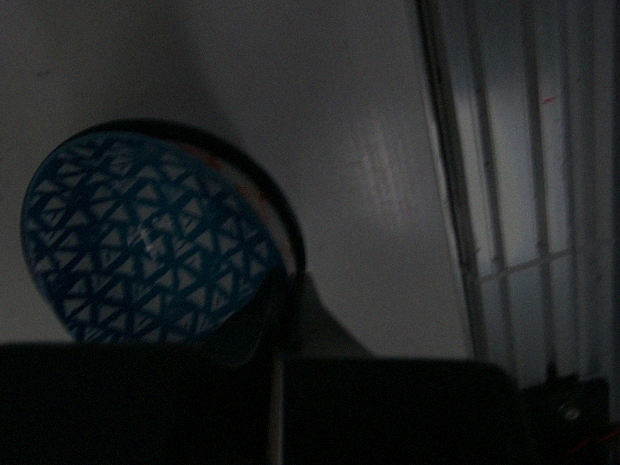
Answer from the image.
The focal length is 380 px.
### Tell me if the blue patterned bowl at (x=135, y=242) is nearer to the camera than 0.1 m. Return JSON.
{"result": false}

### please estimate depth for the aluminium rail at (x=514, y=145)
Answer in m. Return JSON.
{"result_m": 0.211}

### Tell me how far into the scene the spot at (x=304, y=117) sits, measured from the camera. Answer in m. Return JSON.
{"result_m": 0.197}

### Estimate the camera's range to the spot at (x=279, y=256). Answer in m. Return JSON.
{"result_m": 0.133}

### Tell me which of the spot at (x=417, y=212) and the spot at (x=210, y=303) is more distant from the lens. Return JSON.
{"result": "spot at (x=417, y=212)"}

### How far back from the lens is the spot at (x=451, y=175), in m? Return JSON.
{"result_m": 0.215}

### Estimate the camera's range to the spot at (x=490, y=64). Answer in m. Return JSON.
{"result_m": 0.194}

